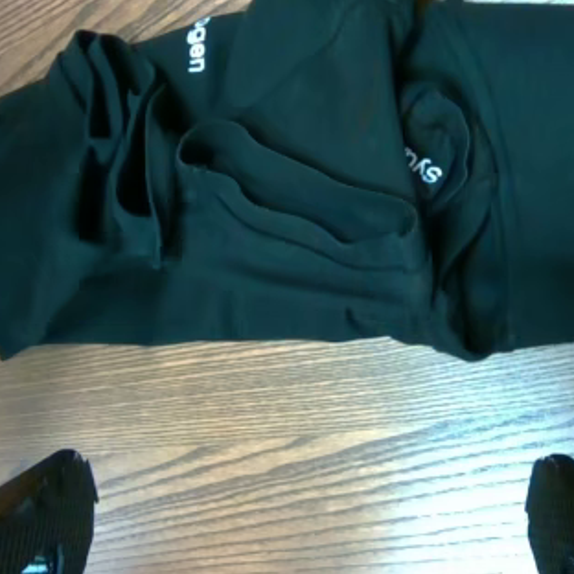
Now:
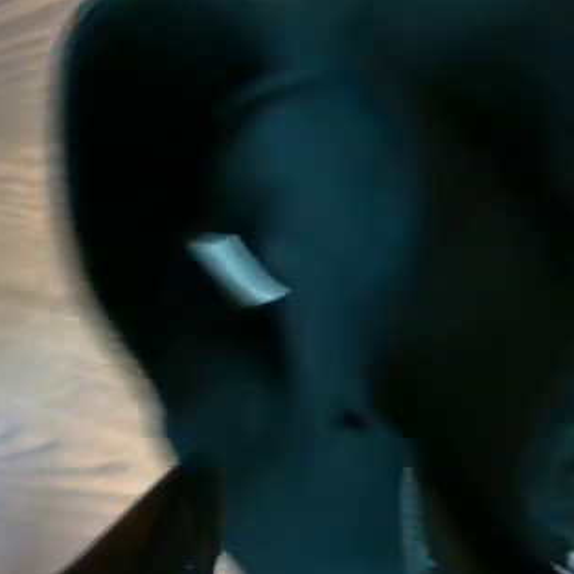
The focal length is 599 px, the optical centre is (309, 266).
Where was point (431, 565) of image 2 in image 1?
on the gripper
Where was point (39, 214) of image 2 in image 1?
out of view
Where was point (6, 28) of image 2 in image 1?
out of view
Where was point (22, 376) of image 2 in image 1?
out of view
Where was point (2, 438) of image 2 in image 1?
out of view
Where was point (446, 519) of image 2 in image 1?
on the gripper
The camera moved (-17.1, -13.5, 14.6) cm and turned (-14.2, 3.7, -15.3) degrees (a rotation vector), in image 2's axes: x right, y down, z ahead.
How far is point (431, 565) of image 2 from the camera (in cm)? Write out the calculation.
In image 1: it moves with the camera, so can't triangulate
Depth ≈ 7.8 cm
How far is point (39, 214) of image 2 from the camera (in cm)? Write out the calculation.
In image 1: out of view, so can't triangulate
Depth ≈ 28.8 cm
